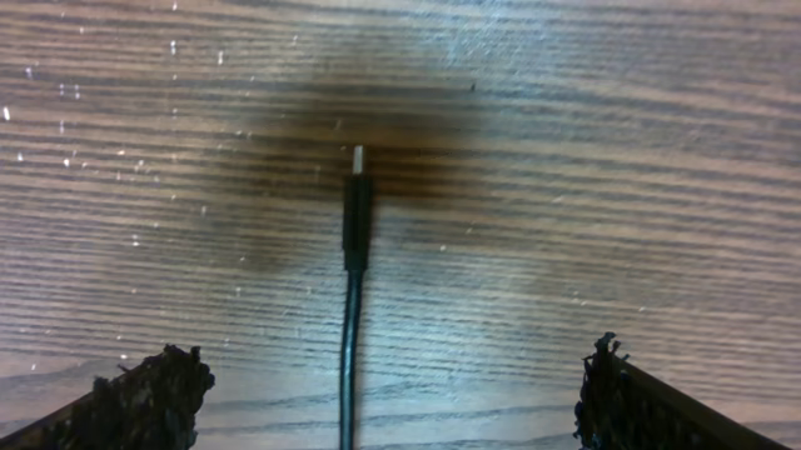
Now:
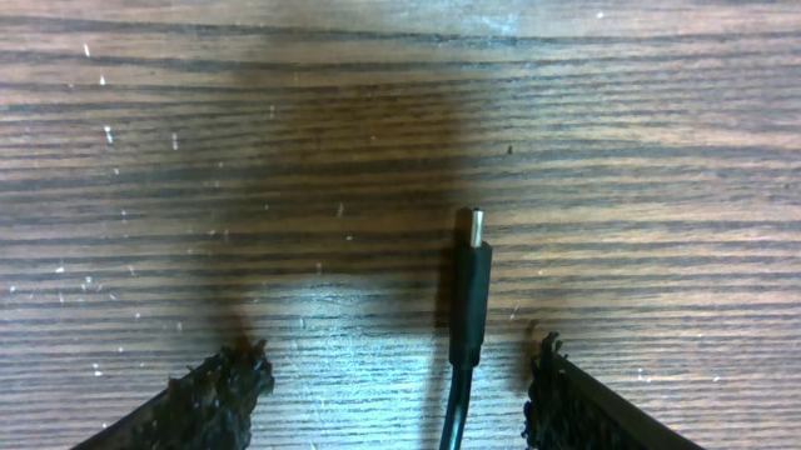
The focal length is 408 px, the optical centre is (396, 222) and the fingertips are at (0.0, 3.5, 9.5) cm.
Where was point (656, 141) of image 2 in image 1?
[590, 91]
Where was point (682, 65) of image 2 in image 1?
[611, 31]
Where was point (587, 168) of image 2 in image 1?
[535, 107]
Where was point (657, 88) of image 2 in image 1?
[592, 47]
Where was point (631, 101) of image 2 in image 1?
[571, 56]
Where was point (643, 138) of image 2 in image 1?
[580, 87]
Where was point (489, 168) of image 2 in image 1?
[457, 101]
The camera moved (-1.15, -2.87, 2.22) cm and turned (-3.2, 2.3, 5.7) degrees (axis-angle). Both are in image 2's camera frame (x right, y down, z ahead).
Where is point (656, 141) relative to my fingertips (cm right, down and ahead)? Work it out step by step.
In image 1: (590, 91)
Lens distortion: small
Corrected for the turn = (590, 91) rotated by (3.2, -2.3, -5.7) degrees = (559, 50)
Disparity in x = 559 - 656 = -97 px
Pixels from centre = 559 - 396 = 163 px
Depth = (focal length * move right - pixels from centre * move ahead) / disparity = (408 * (-1.15) - 163 * 2.22) / (-97) = (-469.2 - 361.86) / (-97) = -831.06 / (-97) = 8.6 cm
Right of the camera = (x - centre x) * depth / focal length = (656 - 396) * 8.6 / 408 = 5.5 cm
Down from the camera = (y - centre y) * depth / focal length = (141 - 222) * 8.6 / 408 = -1.7 cm
From the fingertips = (right, down, depth) - fingertips = (5.5, -1.7, 8.6) - (0.0, 3.5, 9.5) = (5.5, -5.2, -0.9) cm
Between the fingers? no
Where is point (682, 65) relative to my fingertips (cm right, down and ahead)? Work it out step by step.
In image 1: (611, 31)
Lens distortion: small
Corrected for the turn = (611, 31) rotated by (3.2, -2.3, -5.7) degrees = (575, -14)
Disparity in x = 575 - 682 = -107 px
Pixels from centre = 575 - 396 = 179 px
Depth = (focal length * move right - pixels from centre * move ahead) / disparity = (408 * (-1.15) - 179 * 2.22) / (-107) = (-469.2 - 397.38) / (-107) = -866.58 / (-107) = 8.1 cm
Right of the camera = (x - centre x) * depth / focal length = (682 - 396) * 8.1 / 408 = 5.7 cm
Down from the camera = (y - centre y) * depth / focal length = (65 - 222) * 8.1 / 408 = -3.1 cm
From the fingertips = (right, down, depth) - fingertips = (5.7, -3.1, 8.1) - (0.0, 3.5, 9.5) = (5.7, -6.6, -1.4) cm
Between the fingers? no
